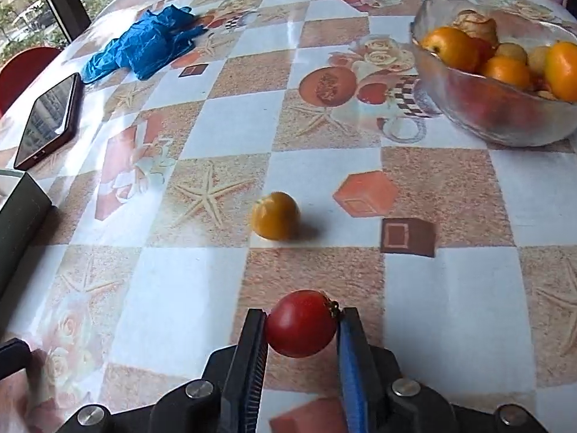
> How far should the jaws open to grab the loose orange?
2.2 cm.
> Of the small red fruit and the red chair, which sits deeper in the scene?
The red chair.
> Could you figure out which of the loose orange and the phone is farther away?
The phone.
